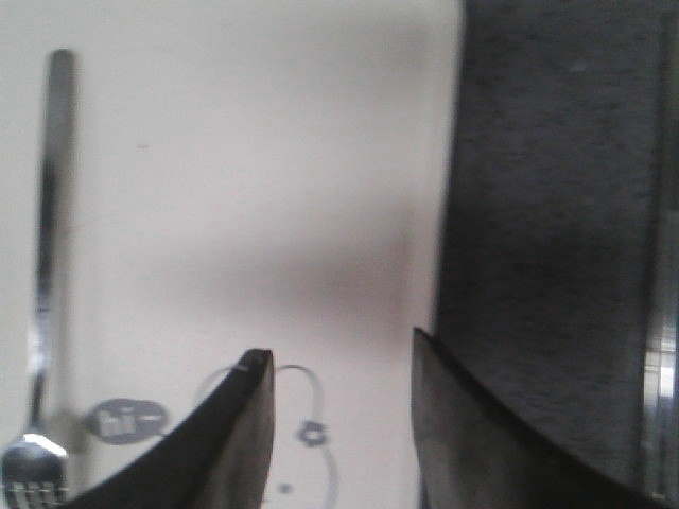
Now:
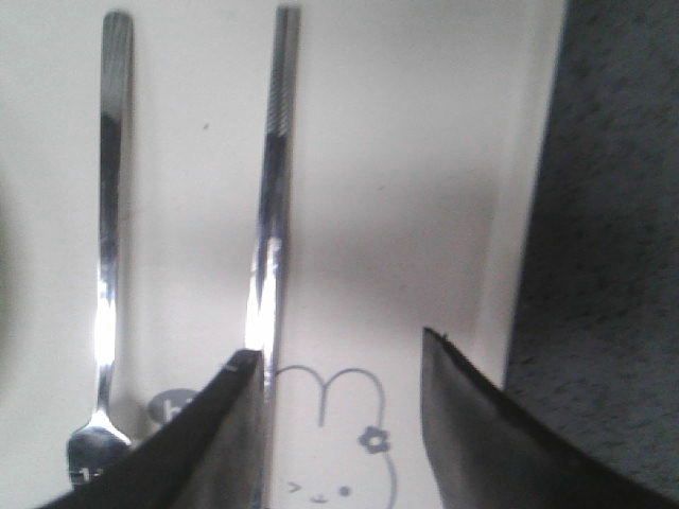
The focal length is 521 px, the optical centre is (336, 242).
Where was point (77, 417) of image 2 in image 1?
[11, 432]
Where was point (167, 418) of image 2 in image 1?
[103, 428]
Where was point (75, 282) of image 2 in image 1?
[14, 298]
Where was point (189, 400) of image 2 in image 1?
[125, 412]
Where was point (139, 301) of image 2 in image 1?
[76, 314]
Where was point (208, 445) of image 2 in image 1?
on the gripper
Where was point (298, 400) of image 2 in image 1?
hidden
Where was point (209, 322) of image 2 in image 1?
[145, 333]
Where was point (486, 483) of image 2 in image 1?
on the gripper
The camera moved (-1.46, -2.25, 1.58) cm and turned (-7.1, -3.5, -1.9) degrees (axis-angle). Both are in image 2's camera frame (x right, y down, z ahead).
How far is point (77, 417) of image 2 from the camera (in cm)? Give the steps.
Same point in image 1: (11, 432)
Lens distortion: small
Corrected for the turn = (11, 432) rotated by (7.1, 3.5, 1.9) degrees = (59, 347)
Parallax in y = 347 - 417 = -70 px
Pixels from centre = 347 - 242 = 105 px
Depth = (focal length * move down - pixels from centre * move ahead) / parallax = (521 * (-2.25) - 105 * 1.58) / (-70) = (-1172.25 - 165.9) / (-70) = -1338.15 / (-70) = 19.1 cm
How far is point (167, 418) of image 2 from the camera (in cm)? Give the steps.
Same point in image 1: (103, 428)
Lens distortion: small
Corrected for the turn = (103, 428) rotated by (7.1, 3.5, 1.9) degrees = (143, 348)
Parallax in y = 348 - 418 = -70 px
Pixels from centre = 348 - 242 = 106 px
Depth = (focal length * move down - pixels from centre * move ahead) / parallax = (521 * (-2.25) - 106 * 1.58) / (-70) = (-1172.25 - 167.48) / (-70) = -1339.73 / (-70) = 19.1 cm
